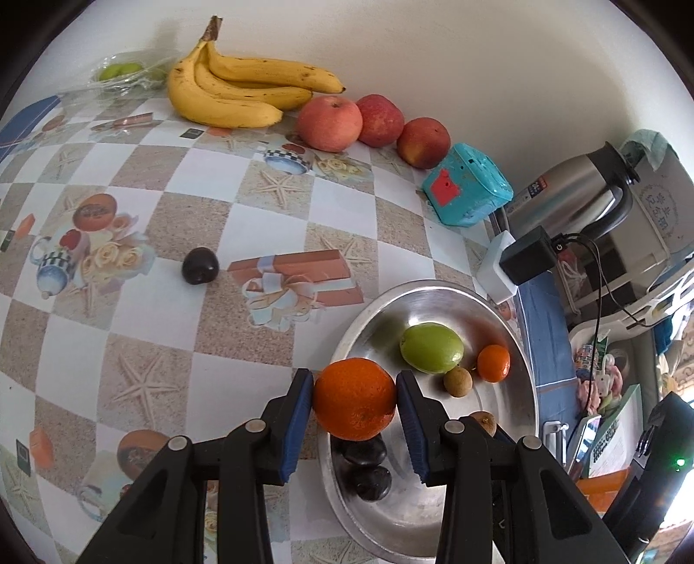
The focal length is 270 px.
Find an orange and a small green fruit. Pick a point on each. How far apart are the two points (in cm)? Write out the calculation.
Orange: at (352, 392), depth ≈ 10.5 cm
Small green fruit: at (430, 347), depth ≈ 18.6 cm
Offset across the image ≈ 5.6 cm
Depth offset = 18.6 − 10.5 = 8.1 cm
Total distance = √(offset across the image² + depth offset²) = √(5.6² + 8.1²) = 9.8 cm
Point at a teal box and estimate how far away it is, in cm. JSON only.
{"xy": [466, 187], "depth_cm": 25.7}
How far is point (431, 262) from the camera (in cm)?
26.5
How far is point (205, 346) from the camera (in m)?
0.151
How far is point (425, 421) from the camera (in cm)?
8.0
